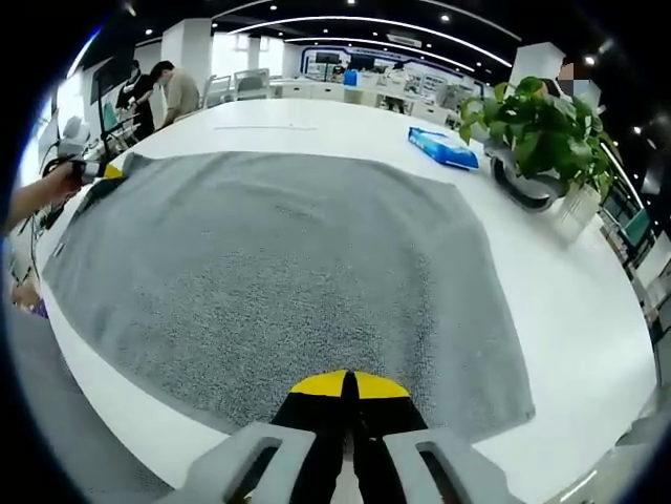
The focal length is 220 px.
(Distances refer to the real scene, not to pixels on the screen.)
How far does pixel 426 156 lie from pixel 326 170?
0.820ft

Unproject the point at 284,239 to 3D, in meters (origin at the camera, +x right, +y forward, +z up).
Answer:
(-0.051, 0.178, 0.025)

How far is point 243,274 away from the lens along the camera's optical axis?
0.493 ft

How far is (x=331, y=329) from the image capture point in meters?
0.133

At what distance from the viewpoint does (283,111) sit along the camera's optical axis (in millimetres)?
571

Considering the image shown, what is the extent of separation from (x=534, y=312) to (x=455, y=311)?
0.362 feet

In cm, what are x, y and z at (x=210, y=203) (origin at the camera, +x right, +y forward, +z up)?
(-14.8, 20.2, 7.3)

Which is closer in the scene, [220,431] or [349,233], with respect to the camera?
[220,431]

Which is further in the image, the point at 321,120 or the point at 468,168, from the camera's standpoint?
the point at 321,120

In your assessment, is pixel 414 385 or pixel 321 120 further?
pixel 321 120

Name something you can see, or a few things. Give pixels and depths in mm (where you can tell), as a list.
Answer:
- potted green plant (535, 126)
- grey towel (273, 263): 161 mm
- white table (566, 305)
- blue packet (442, 147): 369 mm

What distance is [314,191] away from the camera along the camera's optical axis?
0.230 metres

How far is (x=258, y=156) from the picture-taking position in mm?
289

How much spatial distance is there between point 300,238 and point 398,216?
0.339ft

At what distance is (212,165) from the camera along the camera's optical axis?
26.9 cm

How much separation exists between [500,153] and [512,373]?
16.07 inches

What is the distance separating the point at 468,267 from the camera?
0.183 m

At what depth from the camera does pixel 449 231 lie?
0.215 m
